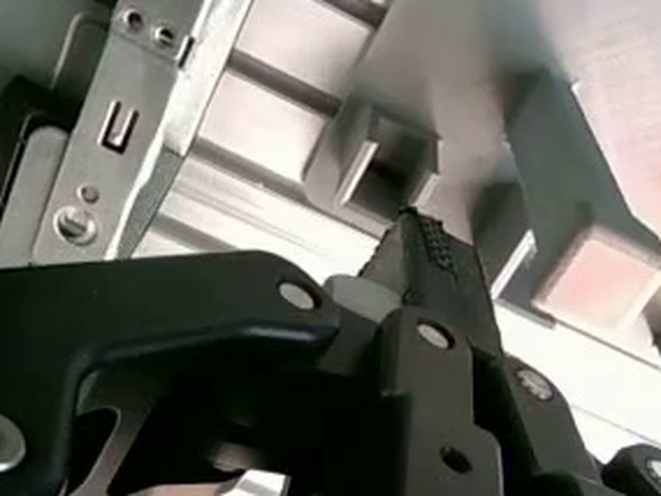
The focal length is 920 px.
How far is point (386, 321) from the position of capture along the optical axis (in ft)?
0.412

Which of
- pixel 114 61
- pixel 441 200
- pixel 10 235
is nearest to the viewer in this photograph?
pixel 114 61

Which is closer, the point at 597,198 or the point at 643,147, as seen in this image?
the point at 597,198

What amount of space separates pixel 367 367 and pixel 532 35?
26.1 centimetres

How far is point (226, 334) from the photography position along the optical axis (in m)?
0.103

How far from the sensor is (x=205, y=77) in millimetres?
352

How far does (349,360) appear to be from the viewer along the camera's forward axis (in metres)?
0.117

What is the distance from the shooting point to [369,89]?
1.185ft

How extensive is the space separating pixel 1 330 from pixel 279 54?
0.287 meters

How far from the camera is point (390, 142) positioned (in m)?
0.360

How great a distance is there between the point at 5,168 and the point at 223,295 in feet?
0.380

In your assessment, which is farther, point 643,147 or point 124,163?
point 643,147

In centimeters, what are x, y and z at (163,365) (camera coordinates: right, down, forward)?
(-1.8, 1.3, 9.9)

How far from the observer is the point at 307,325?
11.3 centimetres

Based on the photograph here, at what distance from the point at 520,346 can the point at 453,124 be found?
0.113 meters

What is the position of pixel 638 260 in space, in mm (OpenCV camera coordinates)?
(79, 3, 232)

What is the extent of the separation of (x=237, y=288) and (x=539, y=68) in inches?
10.56

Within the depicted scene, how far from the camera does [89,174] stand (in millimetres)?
204

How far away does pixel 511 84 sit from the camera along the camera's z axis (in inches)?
14.08

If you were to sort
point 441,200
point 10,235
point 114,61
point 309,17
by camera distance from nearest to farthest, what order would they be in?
point 114,61
point 10,235
point 309,17
point 441,200

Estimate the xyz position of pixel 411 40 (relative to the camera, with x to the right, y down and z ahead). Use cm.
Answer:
(3.1, -7.7, 35.3)

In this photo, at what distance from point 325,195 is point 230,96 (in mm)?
55

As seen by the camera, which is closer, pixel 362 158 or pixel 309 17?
pixel 362 158
